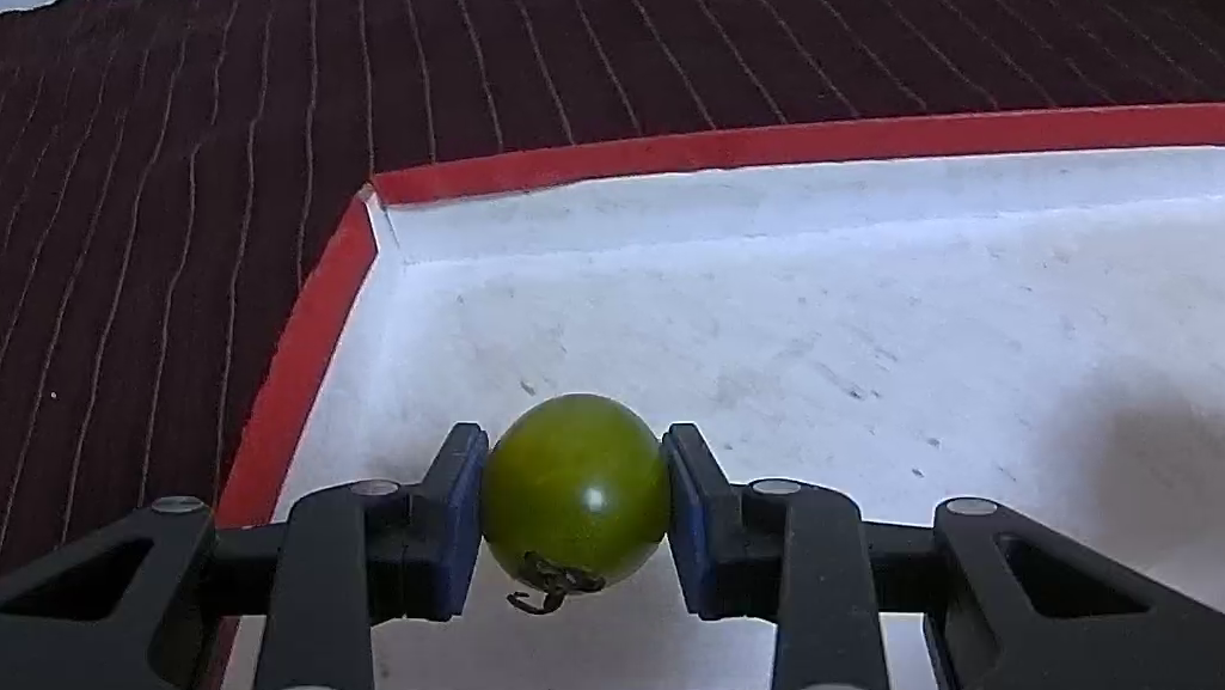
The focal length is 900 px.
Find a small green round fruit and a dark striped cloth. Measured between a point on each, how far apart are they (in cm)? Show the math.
Small green round fruit: pixel (579, 480), depth: about 12.5 cm
Dark striped cloth: pixel (20, 340), depth: about 27.9 cm
Offset across the image: about 20.1 cm
Depth offset = 27.9 - 12.5 = 15.4 cm
Total distance = sqrt(offset across the image^2 + depth offset^2) = sqrt(20.1^2 + 15.4^2) = 25.3 cm
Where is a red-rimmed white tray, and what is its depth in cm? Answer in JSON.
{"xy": [1163, 329], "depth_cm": 20.5}
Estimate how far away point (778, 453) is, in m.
0.205
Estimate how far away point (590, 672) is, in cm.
17.1
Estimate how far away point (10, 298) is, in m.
0.299
